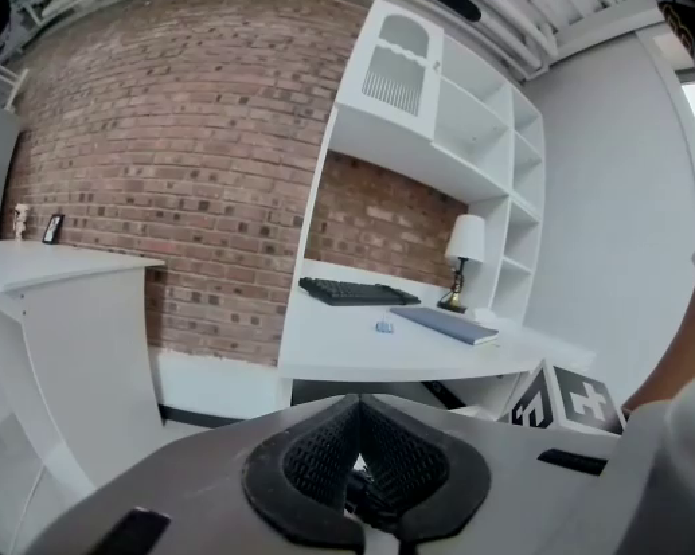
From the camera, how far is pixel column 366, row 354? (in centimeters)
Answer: 20.0
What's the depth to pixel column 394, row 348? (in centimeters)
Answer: 23.1
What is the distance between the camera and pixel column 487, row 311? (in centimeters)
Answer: 55.4
